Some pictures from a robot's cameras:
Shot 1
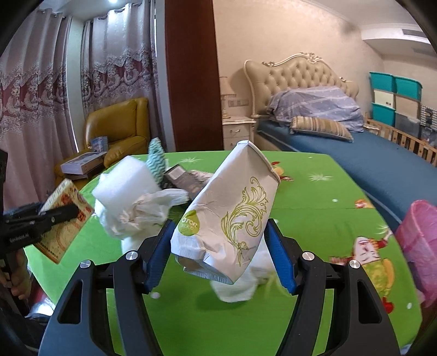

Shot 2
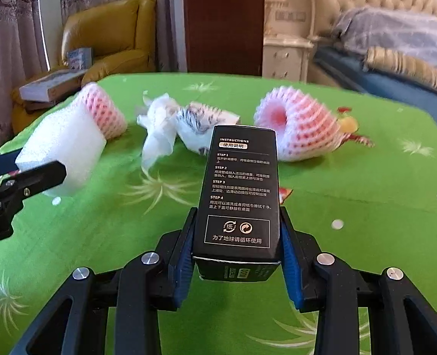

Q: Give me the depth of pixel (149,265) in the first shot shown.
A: about 6.5 cm
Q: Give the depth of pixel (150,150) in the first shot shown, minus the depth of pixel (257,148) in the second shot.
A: 14.4 cm
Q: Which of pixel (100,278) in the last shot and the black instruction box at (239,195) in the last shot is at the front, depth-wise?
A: pixel (100,278) in the last shot
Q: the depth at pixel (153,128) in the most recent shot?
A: about 22.5 cm
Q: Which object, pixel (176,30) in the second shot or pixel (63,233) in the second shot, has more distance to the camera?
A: pixel (176,30) in the second shot
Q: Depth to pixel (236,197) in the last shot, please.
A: about 11.0 cm
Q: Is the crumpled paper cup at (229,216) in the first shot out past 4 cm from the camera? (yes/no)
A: yes
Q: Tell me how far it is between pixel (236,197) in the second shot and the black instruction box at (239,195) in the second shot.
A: about 0.2 cm
